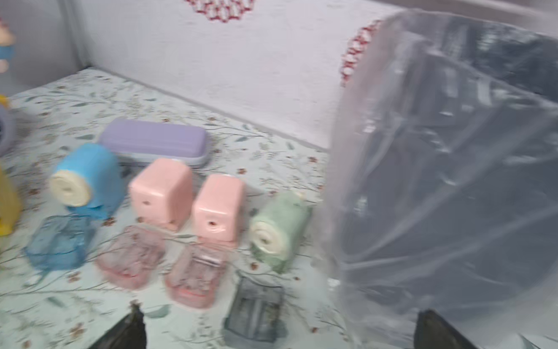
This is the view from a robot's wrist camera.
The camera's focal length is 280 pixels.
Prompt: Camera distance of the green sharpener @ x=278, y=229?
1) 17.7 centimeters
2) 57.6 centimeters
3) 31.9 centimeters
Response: 3)

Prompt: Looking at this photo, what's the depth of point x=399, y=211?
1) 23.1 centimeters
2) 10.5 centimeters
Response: 1)

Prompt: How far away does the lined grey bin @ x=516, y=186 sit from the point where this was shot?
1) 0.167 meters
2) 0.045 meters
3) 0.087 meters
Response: 1)

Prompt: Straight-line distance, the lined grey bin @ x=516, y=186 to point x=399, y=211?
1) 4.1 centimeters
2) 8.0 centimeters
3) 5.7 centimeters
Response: 2)

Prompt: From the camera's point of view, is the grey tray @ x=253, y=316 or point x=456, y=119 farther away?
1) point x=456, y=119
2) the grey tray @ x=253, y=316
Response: 2)

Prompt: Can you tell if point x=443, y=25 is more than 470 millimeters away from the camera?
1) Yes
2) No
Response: 2)

